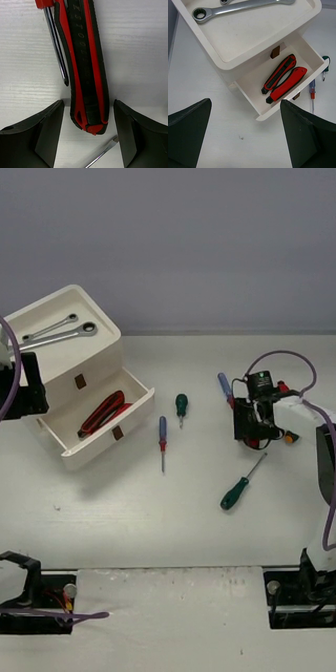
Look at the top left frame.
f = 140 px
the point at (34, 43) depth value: 5.0 inches
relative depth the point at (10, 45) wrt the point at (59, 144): -1.8 inches
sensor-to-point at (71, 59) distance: 4.7 inches
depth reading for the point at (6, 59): 5.3 inches
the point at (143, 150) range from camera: 2.5 inches
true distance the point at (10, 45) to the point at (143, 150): 5.3 inches
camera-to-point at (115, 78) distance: 5.4 inches
